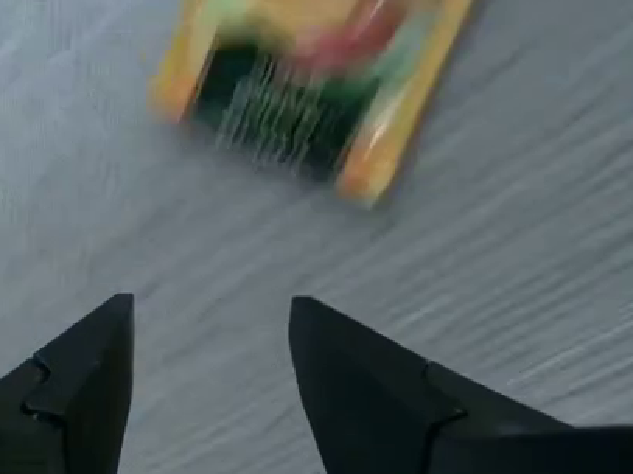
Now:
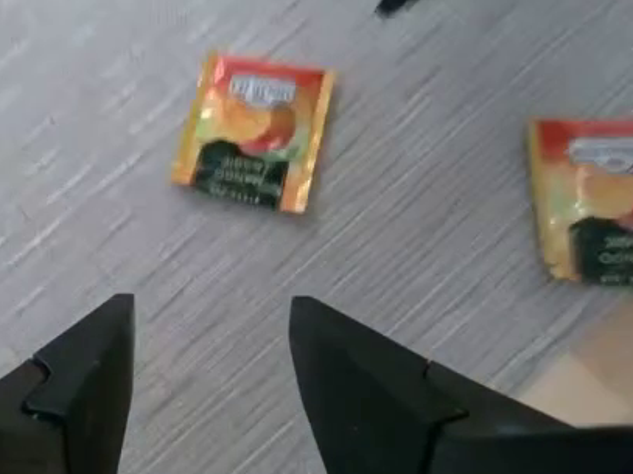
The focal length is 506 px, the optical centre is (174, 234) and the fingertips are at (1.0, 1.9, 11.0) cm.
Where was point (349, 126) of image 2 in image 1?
[512, 25]
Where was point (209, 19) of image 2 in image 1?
out of view
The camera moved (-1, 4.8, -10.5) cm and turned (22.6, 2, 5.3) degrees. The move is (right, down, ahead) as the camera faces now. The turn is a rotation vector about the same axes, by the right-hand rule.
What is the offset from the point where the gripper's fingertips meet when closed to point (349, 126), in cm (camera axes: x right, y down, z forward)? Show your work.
In image 1: (512, 25)
Lens distortion: small
Corrected for the turn = (512, 25) rotated by (-22.6, -2, -5.3) degrees = (450, 211)
Parallax in x = 450 - 349 = 101 px
Pixels from centre = 450 - 174 = 276 px
Depth = (focal length * move right - pixels from centre * move ahead) / parallax = (506 * (-1) - 276 * (-10.5)) / 101 = (-506 - (-2898)) / 101 = 2392 / 101 = 23.7 cm
Right of the camera = (x - centre x) * depth / focal length = (349 - 174) * 23.7 / 506 = 8.2 cm
Down from the camera = (y - centre y) * depth / focal length = (126 - 234) * 23.7 / 506 = -5.1 cm
From the fingertips = (right, down, depth) - fingertips = (8.2, -5.1, 23.7) - (1.0, 1.9, 11.0) = (7.2, -7.0, 12.7) cm
Would closing now pinch that exact spot? no
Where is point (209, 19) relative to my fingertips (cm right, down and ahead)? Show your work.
In image 1: out of view, so can't triangulate
Estimated depth ≈ 26.7 cm
Right of the camera ≈ 1.8 cm
Down from the camera ≈ -11.5 cm
From the fingertips = (right, down, depth) - fingertips = (1.8, -11.5, 26.7) - (1.0, 1.9, 11.0) = (0.8, -13.4, 15.7) cm
Would closing now pinch that exact spot? no
